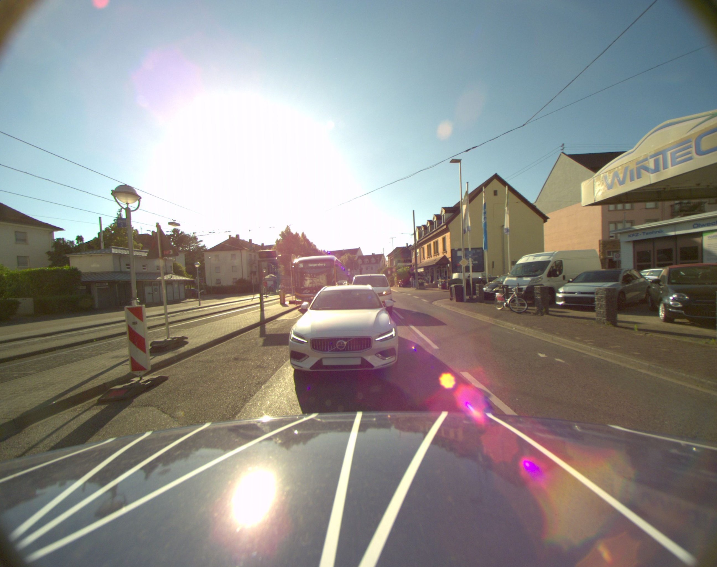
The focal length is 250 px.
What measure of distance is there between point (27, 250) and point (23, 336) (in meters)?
33.5

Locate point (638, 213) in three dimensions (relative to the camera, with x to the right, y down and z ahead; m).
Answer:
(32.59, -8.52, 29.42)

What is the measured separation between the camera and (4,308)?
52.1ft

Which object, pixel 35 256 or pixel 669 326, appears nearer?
pixel 669 326

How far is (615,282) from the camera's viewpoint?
993 cm

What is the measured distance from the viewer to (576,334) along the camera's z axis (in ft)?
21.8

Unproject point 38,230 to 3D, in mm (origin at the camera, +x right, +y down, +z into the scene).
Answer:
(-40465, -7037, 31734)

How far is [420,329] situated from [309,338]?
17.4 ft

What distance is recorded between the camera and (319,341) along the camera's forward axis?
3793 mm

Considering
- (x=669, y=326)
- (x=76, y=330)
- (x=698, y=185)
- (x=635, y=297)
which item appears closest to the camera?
(x=669, y=326)

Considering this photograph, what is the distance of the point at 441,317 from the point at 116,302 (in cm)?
2927

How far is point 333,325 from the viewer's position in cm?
419

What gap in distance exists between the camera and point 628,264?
17272 mm

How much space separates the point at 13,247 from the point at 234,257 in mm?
32584

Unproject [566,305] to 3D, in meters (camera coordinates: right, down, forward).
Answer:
(7.79, 0.73, 9.49)

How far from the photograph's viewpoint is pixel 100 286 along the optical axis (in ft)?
78.4

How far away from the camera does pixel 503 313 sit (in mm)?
10438

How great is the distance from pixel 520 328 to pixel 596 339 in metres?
1.78

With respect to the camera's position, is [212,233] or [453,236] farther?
[453,236]

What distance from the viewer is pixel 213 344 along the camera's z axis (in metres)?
6.88

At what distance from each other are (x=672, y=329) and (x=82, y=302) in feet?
111

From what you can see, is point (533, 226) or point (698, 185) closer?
point (698, 185)

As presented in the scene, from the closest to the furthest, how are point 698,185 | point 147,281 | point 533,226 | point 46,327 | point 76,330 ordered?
point 698,185 → point 76,330 → point 46,327 → point 147,281 → point 533,226
